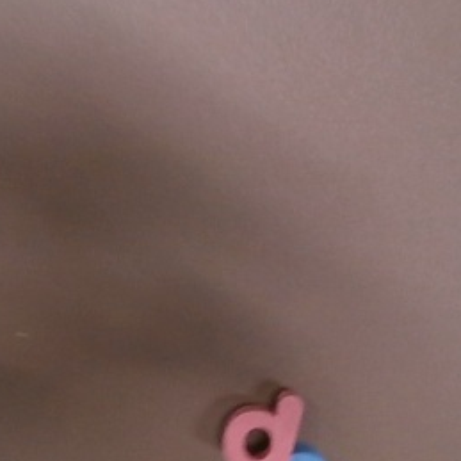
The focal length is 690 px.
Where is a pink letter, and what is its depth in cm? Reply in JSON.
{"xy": [260, 438], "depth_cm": 25.5}
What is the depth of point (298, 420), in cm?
24.9
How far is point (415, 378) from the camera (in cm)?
25.6
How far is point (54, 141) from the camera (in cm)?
21.9
